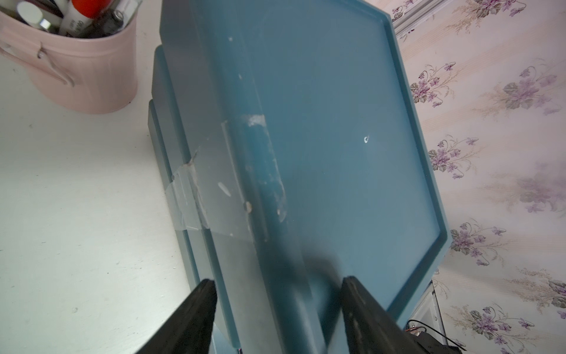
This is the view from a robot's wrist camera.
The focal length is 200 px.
Q: tcp to the pen cup along the approach axis, how far
Give it in millimetres.
A: It's 120 millimeters.
Q: From the wrist camera's point of view, how high or low is the pen cup relative to the gripper's aim (millimetres)?
A: Shift 85 millimeters up to line up.
Q: Tell me whether the pen cup is left or right of the end effector.
A: That's left.
